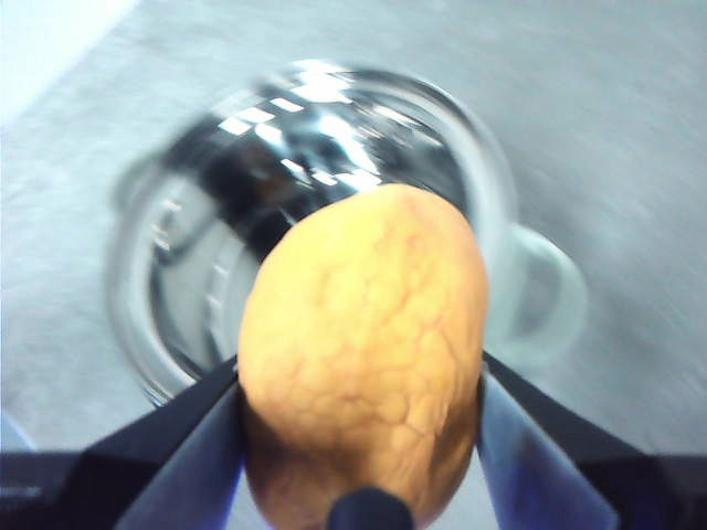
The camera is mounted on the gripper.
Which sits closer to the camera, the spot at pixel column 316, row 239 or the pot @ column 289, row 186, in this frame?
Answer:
the spot at pixel column 316, row 239
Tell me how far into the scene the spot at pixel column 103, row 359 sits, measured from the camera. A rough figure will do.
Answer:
approx. 44 centimeters
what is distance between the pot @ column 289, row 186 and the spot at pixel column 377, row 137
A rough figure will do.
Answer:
approx. 8 centimeters
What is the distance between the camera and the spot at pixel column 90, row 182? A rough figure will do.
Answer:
approx. 56 centimeters
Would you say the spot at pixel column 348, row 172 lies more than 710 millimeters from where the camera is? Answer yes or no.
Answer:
no
